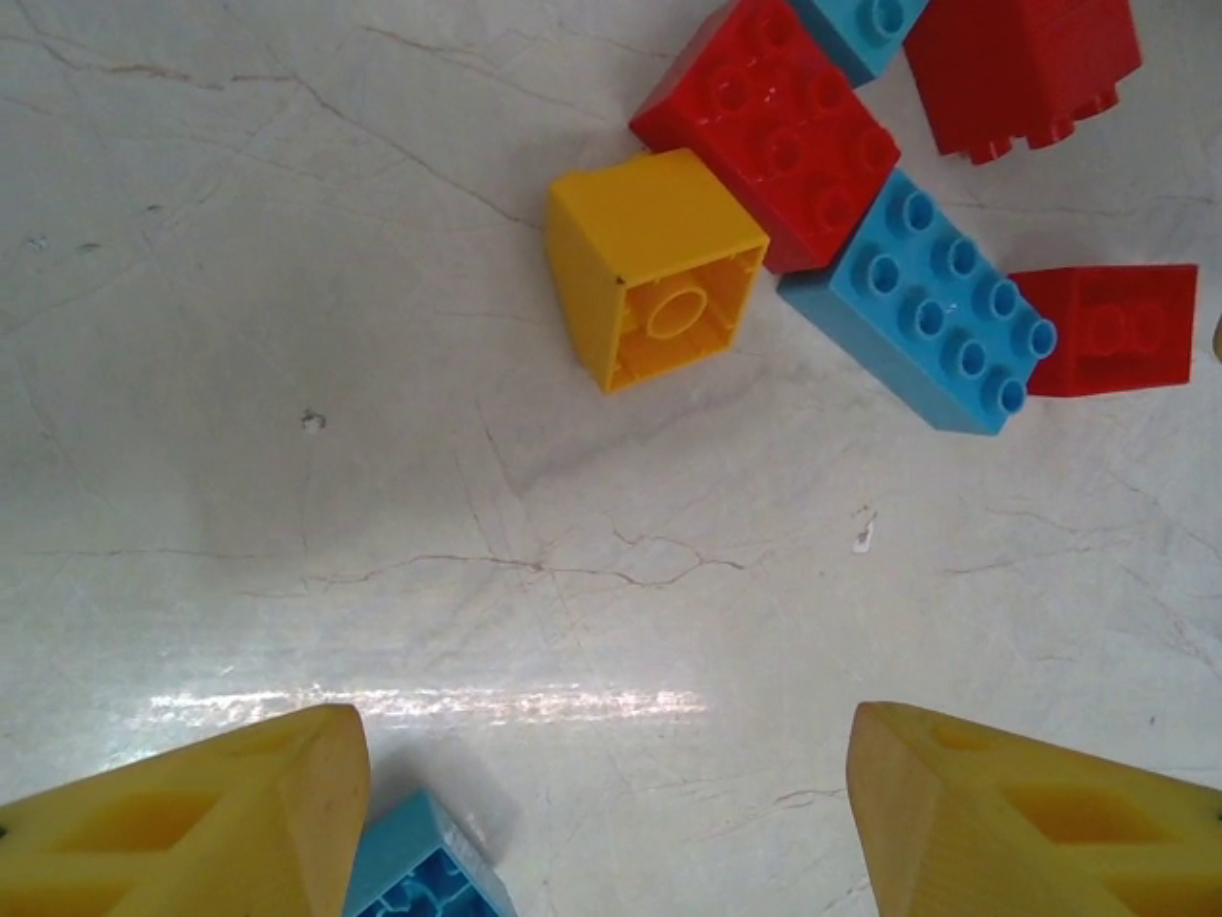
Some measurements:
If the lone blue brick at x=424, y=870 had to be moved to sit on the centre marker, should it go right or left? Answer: Right.
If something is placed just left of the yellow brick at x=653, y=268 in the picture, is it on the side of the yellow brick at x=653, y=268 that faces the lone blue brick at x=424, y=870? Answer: Yes.
